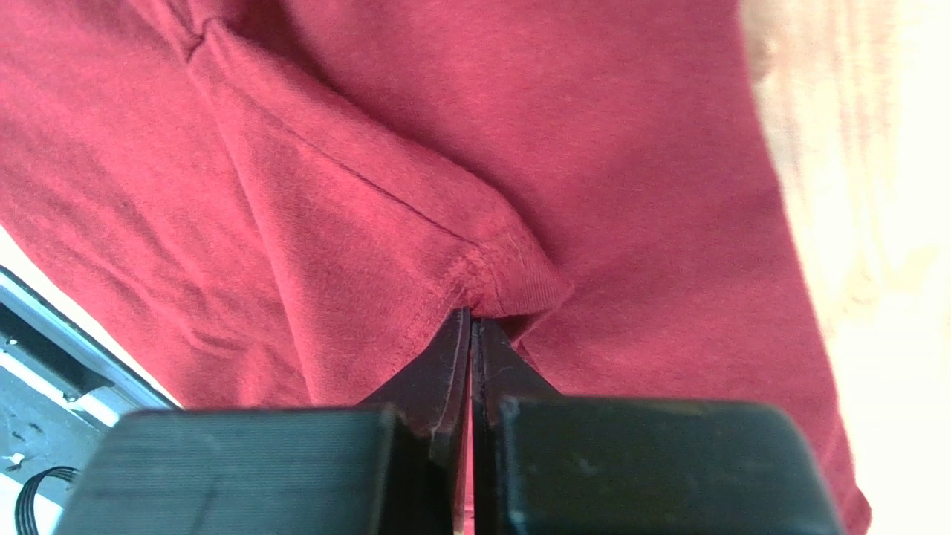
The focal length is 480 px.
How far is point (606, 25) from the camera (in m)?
0.109
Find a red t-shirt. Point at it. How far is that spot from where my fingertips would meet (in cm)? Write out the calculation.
Where the fingertips would meet: pixel (467, 321), depth ~ 14.9 cm
Red t-shirt: pixel (305, 172), depth ~ 13.0 cm
Ahead = object depth - fingertip depth = 13.0 - 14.9 = -1.9 cm
Right of the fingertips ~ -4.4 cm
Down from the fingertips ~ -4.3 cm
Straight-line distance = sqrt(ahead**2 + right**2 + down**2) = sqrt((-1.9)**2 + (-4.4)**2 + (-4.3)**2) = 6.4 cm
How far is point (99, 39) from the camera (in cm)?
12.3
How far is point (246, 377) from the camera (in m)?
0.188
